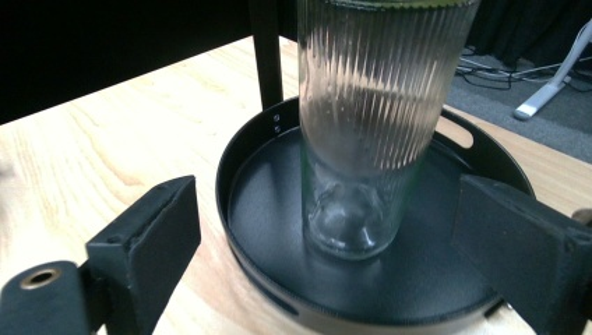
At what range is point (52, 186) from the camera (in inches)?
11.85

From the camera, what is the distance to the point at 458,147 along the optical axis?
0.32 meters

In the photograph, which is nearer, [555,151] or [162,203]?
[162,203]

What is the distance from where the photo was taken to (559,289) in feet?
0.20

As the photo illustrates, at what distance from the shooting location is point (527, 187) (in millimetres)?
236

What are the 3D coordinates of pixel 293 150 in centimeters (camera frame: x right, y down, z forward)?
(-0.2, -1.9, 32.9)

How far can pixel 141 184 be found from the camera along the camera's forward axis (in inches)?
11.82

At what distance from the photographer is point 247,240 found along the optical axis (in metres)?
0.25

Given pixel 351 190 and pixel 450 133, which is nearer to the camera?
pixel 351 190

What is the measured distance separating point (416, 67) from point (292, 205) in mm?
175

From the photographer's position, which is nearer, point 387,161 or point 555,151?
point 387,161

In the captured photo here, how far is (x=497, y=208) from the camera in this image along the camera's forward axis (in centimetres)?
7.5

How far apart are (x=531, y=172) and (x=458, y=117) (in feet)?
0.30

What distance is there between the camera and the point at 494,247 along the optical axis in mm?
76

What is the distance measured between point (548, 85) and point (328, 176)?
188.3cm

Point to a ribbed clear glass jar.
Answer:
(363, 131)

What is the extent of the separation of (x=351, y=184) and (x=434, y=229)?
11.9 cm

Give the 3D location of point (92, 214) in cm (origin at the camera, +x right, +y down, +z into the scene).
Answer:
(-18.5, 4.3, 27.5)
